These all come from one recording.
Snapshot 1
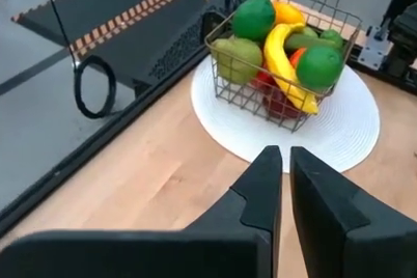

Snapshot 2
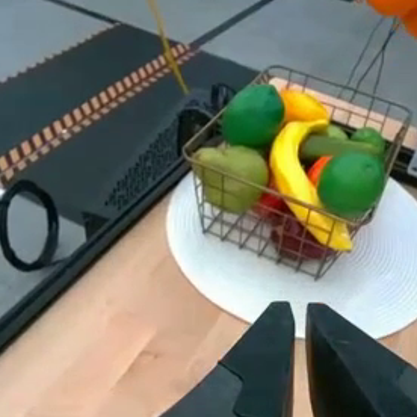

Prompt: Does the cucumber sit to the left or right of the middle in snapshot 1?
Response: right

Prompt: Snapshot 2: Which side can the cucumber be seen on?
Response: right

